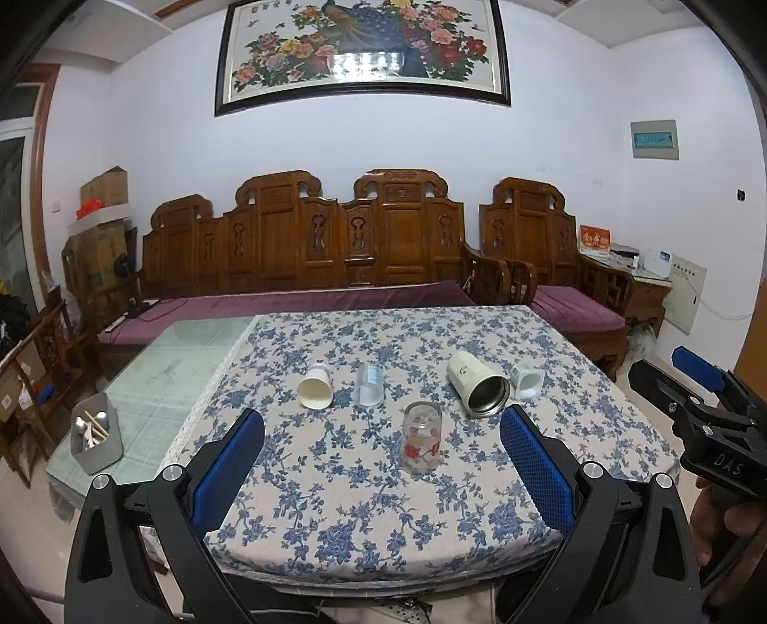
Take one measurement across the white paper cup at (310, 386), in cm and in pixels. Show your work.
Real size ≈ 6.7 cm
Opposite edges: (297, 386), (332, 386)
Apparent size = 332 - 297 = 35 px
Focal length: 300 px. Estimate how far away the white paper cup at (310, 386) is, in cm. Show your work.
Distance from the camera = focal length · real size / apparent size = 300 · 6.7 / 35 = 57.4 cm
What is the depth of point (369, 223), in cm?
155.5
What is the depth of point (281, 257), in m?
1.569
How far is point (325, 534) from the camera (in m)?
0.313
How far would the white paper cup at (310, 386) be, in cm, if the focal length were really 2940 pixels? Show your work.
Distance from the camera = focal length · real size / apparent size = 2940 · 6.7 / 35 = 562.8 cm
